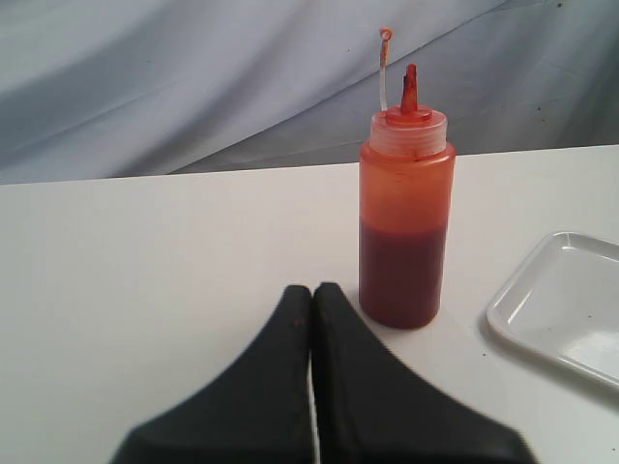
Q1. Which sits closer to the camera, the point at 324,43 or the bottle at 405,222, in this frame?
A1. bottle at 405,222

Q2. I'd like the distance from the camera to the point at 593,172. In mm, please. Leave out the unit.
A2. 647

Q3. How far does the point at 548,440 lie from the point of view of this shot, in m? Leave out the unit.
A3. 0.301

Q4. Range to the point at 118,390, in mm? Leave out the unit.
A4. 352

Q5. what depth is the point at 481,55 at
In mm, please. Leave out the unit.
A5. 1181

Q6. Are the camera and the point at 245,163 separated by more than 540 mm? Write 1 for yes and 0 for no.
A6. 1

